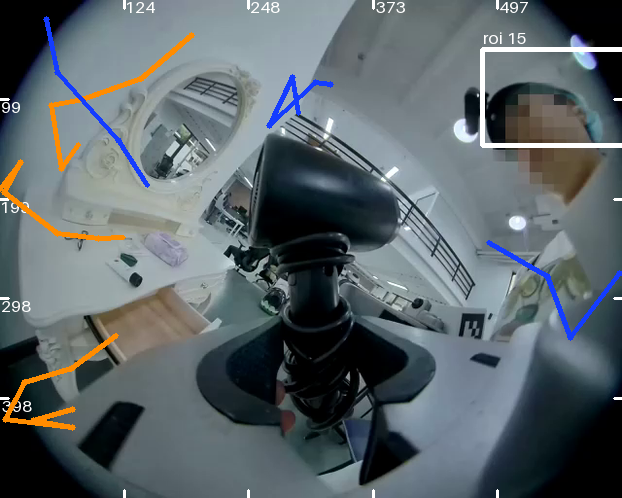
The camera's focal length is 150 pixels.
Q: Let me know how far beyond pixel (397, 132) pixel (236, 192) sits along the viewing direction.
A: 7.7 feet
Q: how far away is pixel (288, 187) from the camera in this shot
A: 0.3 feet
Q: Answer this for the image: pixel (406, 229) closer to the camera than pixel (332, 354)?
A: No
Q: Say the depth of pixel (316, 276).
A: 0.3 feet
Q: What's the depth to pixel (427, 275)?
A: 10.7 feet
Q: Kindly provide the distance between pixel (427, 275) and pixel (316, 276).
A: 14.2 feet
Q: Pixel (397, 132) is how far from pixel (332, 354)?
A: 16.2 feet
